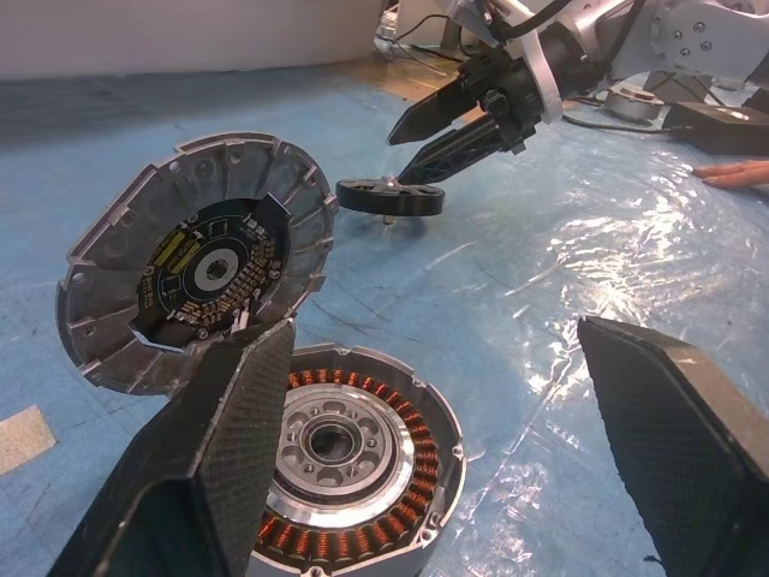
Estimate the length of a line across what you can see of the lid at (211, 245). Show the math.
Actual span: about 8.9 cm
Endpoints: (62, 343), (322, 173)
Apparent span = sqrt((322 - 62)^2 + (343 - 173)^2) = 311 px
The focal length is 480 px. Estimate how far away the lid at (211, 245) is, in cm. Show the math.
Distance from the camera = focal length * actual span / apparent span = 480 * 8.9 / 311 = 13.7 cm
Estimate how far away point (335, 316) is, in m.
0.275
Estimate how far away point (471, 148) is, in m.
0.345
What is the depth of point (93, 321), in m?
0.122
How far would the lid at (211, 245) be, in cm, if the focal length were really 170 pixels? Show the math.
Distance from the camera = focal length * actual span / apparent span = 170 * 8.9 / 311 = 4.9 cm
